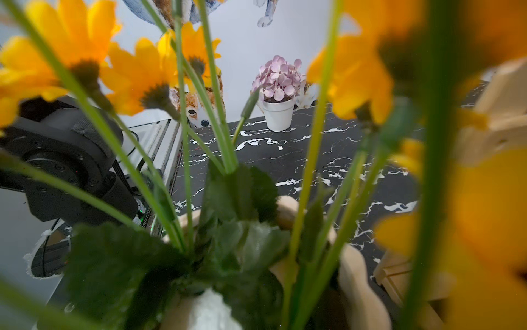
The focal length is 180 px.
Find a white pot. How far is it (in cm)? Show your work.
Pixel: (277, 111)
Opposite edges: (277, 103), (281, 131)
Span in pixels = √((281 - 277)² + (131 - 103)²) = 28 px
True span ≈ 5.4 cm
Depth = focal length · true span / span in pixels = 180 · 5.4 / 28 = 34.7 cm
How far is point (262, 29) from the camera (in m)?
0.406
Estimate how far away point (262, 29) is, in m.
0.405
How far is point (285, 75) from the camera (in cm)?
32.1
